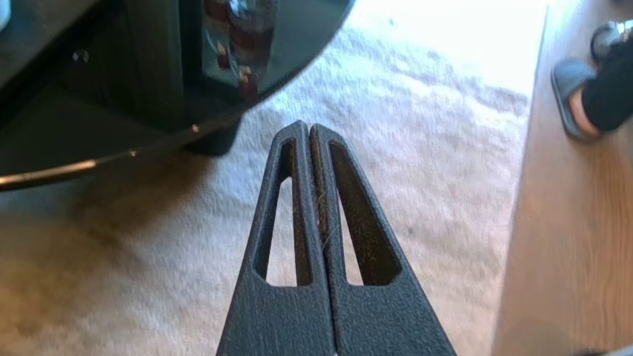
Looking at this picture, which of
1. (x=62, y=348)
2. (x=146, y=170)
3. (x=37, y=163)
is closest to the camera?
(x=37, y=163)

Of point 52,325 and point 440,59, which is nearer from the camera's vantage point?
point 52,325

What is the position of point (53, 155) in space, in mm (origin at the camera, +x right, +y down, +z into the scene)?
(-228, -19, 391)

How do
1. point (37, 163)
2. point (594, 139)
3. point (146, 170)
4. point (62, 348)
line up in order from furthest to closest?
1. point (594, 139)
2. point (146, 170)
3. point (62, 348)
4. point (37, 163)

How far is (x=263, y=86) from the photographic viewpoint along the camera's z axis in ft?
1.584

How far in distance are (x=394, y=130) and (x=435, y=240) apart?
26.7 cm

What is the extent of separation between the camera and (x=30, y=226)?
79.4cm

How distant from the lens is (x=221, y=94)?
1.518 feet

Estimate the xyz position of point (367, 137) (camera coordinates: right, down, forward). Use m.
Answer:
(0.106, -0.089, 1.046)

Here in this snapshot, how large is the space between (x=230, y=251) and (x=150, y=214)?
0.162 meters

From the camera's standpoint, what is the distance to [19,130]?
399 millimetres

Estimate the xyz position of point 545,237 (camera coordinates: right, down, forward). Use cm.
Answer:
(44.9, 11.7, 99.5)

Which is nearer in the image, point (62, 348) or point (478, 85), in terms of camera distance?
point (62, 348)

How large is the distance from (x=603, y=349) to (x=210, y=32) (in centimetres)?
85.5

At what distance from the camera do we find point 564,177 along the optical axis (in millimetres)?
1095

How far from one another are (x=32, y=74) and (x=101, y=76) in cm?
6.7

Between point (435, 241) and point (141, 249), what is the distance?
543 millimetres

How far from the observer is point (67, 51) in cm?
46.2

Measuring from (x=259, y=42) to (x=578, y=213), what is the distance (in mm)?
835

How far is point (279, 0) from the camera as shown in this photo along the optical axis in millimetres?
568

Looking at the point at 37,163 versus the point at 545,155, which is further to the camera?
the point at 545,155

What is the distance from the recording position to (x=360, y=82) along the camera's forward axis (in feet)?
3.732

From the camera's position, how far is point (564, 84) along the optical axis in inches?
48.77
